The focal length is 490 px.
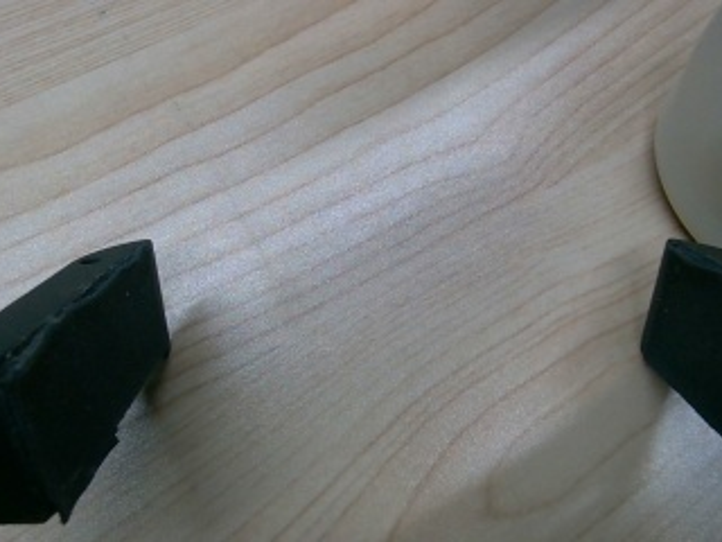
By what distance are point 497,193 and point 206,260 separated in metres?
0.065

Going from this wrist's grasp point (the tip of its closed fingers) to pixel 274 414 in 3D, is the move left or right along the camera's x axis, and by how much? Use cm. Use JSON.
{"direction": "left", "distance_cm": 2.3}

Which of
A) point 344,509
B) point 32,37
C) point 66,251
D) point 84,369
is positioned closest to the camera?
point 84,369

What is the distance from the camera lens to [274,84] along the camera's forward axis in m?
0.122

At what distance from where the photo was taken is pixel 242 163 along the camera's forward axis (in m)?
0.113

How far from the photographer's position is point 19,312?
0.204 feet

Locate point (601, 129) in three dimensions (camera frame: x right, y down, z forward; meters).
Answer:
(0.057, -0.034, 0.115)

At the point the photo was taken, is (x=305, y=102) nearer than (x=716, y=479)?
No

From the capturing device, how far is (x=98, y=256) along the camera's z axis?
78 mm

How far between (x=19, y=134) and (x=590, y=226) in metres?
0.134

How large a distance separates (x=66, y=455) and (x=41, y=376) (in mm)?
11

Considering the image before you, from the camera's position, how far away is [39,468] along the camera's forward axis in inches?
2.23

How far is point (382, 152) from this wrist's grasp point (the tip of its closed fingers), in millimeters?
24

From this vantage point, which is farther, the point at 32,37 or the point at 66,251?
the point at 32,37

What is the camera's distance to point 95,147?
0.116 meters

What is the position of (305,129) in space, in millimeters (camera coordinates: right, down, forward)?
(-13, -34, 117)

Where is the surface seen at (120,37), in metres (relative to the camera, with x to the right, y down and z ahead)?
(-0.063, -0.062, 0.129)

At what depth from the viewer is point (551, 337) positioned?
96 mm

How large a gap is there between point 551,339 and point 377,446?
40 mm

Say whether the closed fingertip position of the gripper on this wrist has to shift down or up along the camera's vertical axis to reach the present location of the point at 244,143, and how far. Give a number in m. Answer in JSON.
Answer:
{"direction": "up", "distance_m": 0.025}

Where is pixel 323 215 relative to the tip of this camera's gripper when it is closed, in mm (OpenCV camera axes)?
(-15, -8, 0)

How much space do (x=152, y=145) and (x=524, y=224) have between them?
8.8cm

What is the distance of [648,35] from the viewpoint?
4.96 inches

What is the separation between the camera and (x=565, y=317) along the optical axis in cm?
9.8

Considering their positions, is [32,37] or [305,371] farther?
[32,37]

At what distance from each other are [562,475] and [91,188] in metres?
0.115

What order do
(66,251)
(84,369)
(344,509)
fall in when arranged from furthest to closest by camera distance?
(66,251), (344,509), (84,369)
